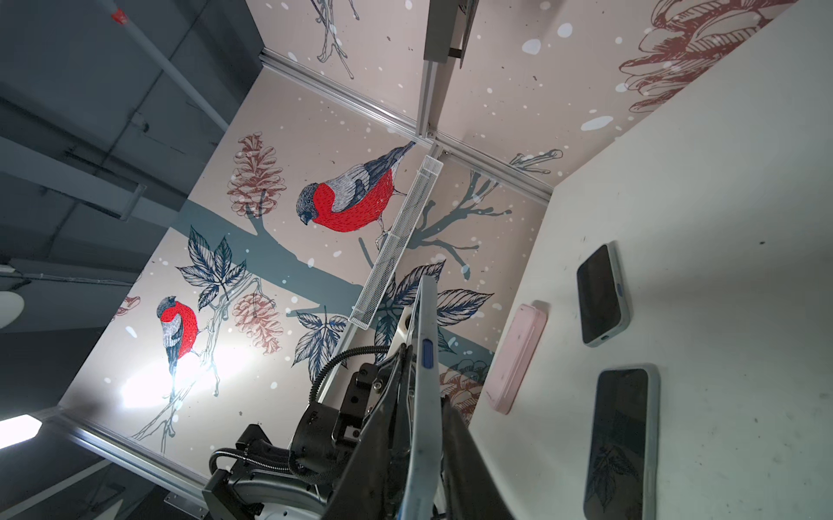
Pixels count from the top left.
<question>Looking at the pink case, how wide is it?</question>
<answer>~66 mm</answer>
<question>Between the pink case at pixel (507, 371) and the dark phone at pixel (614, 499), what's the distance?</question>
<answer>~290 mm</answer>
<question>Guess how far the dark phone at pixel (614, 499) is from the lens.</question>
<answer>~282 mm</answer>
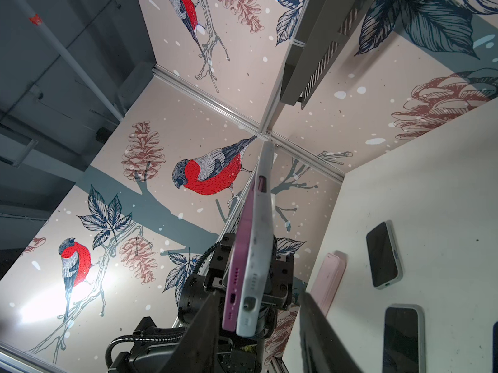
<question>Looking at the dark phone at pixel (381, 250), how wide is it?</question>
<answer>~67 mm</answer>
<question>Between the purple-edged phone at pixel (244, 229) and the phone case at pixel (325, 286), what's the distance?</question>
<answer>~619 mm</answer>
<question>Guess how far the phone case at pixel (325, 286) is from the lens.</question>
<answer>~623 mm</answer>
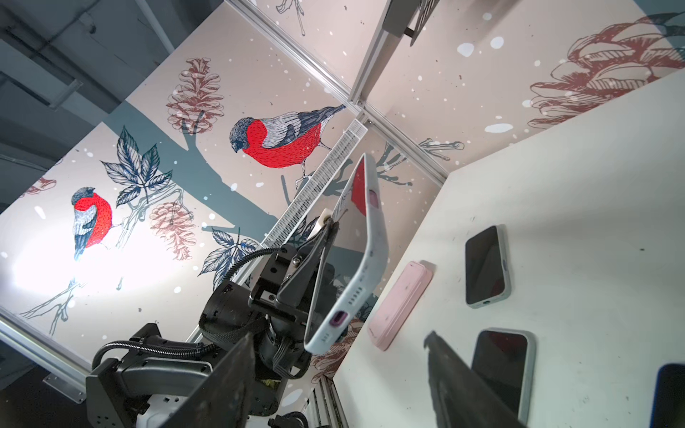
<question>Looking at the phone case at pixel (410, 286), how wide is it?</question>
<answer>~69 mm</answer>
<question>Guess how far the phone case at pixel (410, 286) is from the lens.</question>
<answer>~555 mm</answer>
